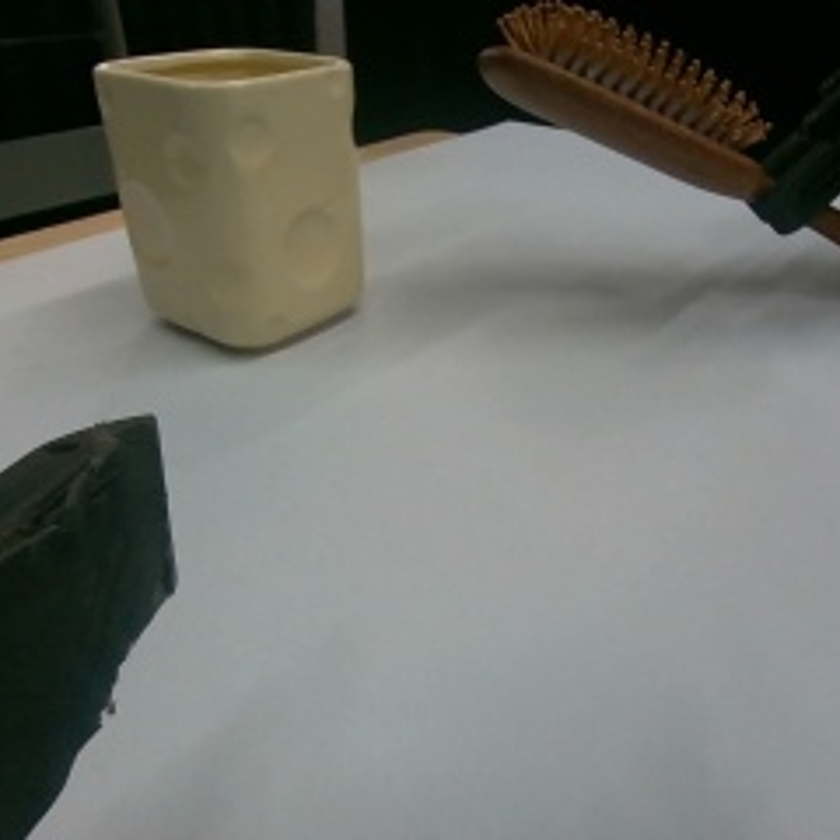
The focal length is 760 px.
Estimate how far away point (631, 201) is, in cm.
53.0
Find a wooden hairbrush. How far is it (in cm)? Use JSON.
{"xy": [579, 71], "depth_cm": 33.0}
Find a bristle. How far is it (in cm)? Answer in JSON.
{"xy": [624, 71], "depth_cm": 33.5}
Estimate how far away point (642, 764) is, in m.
0.17
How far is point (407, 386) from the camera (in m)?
0.31
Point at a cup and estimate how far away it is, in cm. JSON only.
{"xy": [229, 120], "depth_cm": 27.3}
